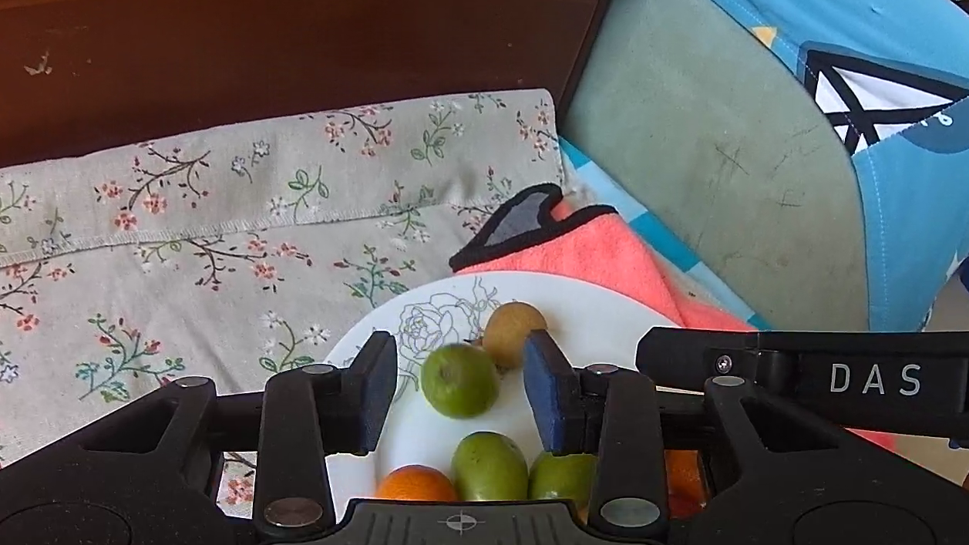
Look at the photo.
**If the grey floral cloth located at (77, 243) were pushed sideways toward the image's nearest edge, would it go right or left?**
Left

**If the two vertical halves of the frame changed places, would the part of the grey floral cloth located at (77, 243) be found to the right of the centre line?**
Yes

